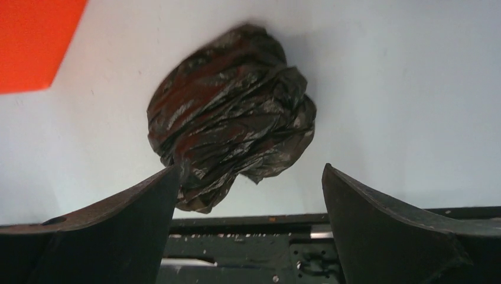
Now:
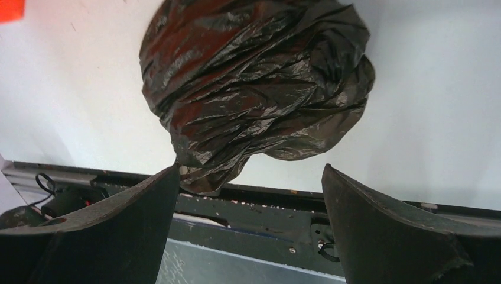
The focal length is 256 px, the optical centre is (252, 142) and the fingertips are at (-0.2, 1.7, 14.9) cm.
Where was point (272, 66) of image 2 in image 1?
[250, 104]
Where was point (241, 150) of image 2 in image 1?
[229, 169]
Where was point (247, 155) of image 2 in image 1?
[233, 176]
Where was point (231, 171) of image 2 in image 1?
[221, 191]
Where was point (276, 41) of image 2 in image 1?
[252, 88]
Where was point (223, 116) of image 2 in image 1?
[215, 142]
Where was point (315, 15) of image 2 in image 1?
[274, 72]
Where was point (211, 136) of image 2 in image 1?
[207, 156]
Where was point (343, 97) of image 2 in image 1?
[297, 122]
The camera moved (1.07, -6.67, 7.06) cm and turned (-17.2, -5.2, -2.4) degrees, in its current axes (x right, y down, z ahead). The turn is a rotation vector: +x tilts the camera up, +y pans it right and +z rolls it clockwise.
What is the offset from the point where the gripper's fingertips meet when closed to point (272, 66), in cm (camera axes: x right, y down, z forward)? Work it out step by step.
Match in image 1: (250, 104)
Lens distortion: small
With the camera's turn undone = (250, 104) rotated by (17.2, 5.2, 2.4) degrees = (278, 19)
Parallax in y = 19 − 66 = -47 px
Pixels from centre = 19 − 142 = -123 px
Depth = (focal length × move down − pixels from centre × move ahead) ÷ parallax = (256 × (-6.67) − (-123) × 7.06) ÷ (-47) = (-1707.52 − (-868.38)) ÷ (-47) = -839.14 ÷ (-47) = 17.9 cm
Right of the camera = (x − centre x) × depth ÷ focal length = (272 − 252) × 17.9 ÷ 256 = 1.4 cm
Down from the camera = (y − centre y) × depth ÷ focal length = (66 − 142) × 17.9 ÷ 256 = -5.3 cm
From the fingertips = (right, down, depth) − fingertips = (1.4, -5.3, 17.9) − (-0.2, 1.7, 14.9) = (1.6, -7.0, 3.0) cm
Would the fingertips close on that exact spot? no
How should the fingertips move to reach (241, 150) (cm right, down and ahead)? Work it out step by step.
Match in image 1: (229, 169)
Lens distortion: small
With the camera's turn undone = (229, 169) rotated by (17.2, 5.2, 2.4) degrees = (253, 91)
Parallax in y = 91 − 150 = -59 px
Pixels from centre = 91 − 142 = -51 px
Depth = (focal length × move down − pixels from centre × move ahead) ÷ parallax = (256 × (-6.67) − (-51) × 7.06) ÷ (-59) = (-1707.52 − (-360.06)) ÷ (-59) = -1347.46 ÷ (-59) = 22.8 cm
Right of the camera = (x − centre x) × depth ÷ focal length = (241 − 252) × 22.8 ÷ 256 = -1.0 cm
Down from the camera = (y − centre y) × depth ÷ focal length = (150 − 142) × 22.8 ÷ 256 = 0.7 cm
From the fingertips = (right, down, depth) − fingertips = (-1.0, 0.7, 22.8) − (-0.2, 1.7, 14.9) = (-0.8, -1.0, 7.9) cm
Would the fingertips close on that exact spot? no
